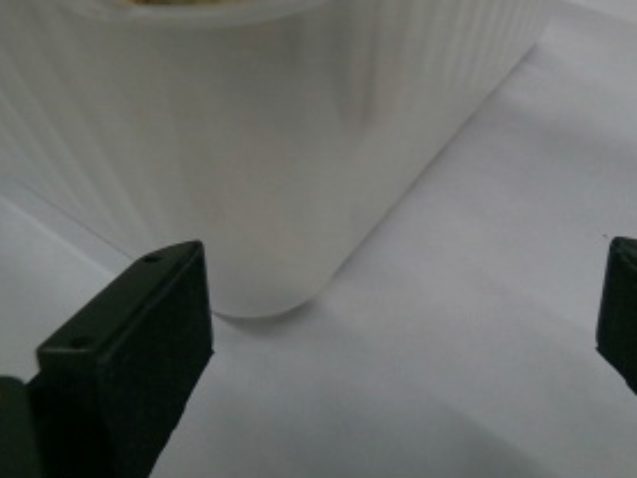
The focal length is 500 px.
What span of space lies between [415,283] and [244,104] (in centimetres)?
8.8

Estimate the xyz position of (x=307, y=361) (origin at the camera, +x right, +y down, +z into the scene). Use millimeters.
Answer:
(-3, 32, 133)

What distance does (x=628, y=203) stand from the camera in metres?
0.171

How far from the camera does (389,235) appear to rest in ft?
0.527

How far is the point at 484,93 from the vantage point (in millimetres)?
193

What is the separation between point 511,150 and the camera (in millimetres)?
189

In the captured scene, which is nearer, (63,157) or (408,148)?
(63,157)

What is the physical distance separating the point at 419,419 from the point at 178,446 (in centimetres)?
5.8

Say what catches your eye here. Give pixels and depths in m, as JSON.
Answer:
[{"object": "tub", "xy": [256, 127], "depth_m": 0.083}]

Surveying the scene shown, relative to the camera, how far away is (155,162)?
9.1 centimetres

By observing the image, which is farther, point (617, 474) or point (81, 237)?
point (81, 237)

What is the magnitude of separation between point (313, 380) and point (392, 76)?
0.077m

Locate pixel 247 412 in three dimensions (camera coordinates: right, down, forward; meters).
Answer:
(-0.017, 0.042, 0.125)

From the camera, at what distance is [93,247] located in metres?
0.156

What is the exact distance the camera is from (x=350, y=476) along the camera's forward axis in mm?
115

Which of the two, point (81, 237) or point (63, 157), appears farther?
point (81, 237)

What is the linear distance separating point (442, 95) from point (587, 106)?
0.104 metres

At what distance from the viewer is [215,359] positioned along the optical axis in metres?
0.134
